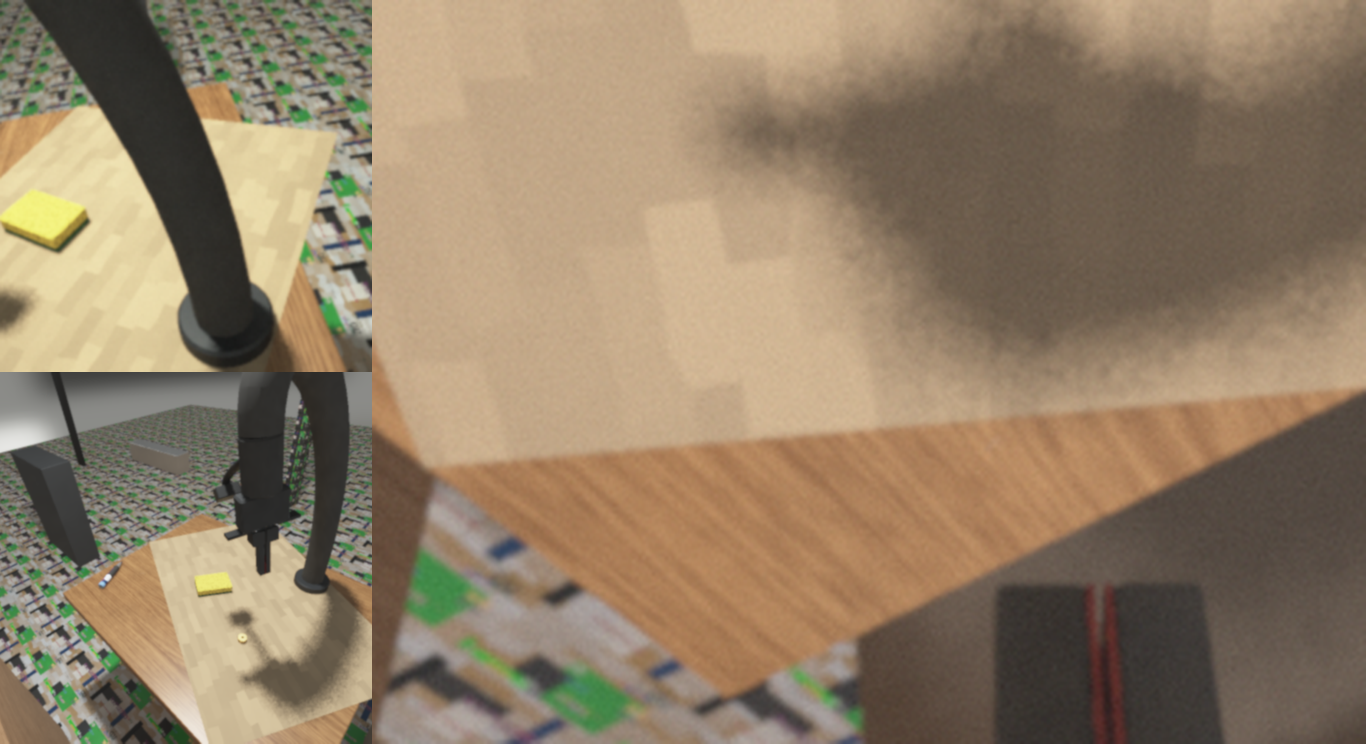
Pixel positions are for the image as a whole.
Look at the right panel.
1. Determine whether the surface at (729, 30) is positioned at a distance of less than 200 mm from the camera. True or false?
False
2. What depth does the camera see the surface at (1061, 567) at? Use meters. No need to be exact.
0.60 m
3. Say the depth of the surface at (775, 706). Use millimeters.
1464 mm
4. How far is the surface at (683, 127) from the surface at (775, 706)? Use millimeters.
1189 mm
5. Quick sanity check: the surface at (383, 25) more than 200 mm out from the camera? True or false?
True
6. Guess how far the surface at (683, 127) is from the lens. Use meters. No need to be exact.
0.35 m
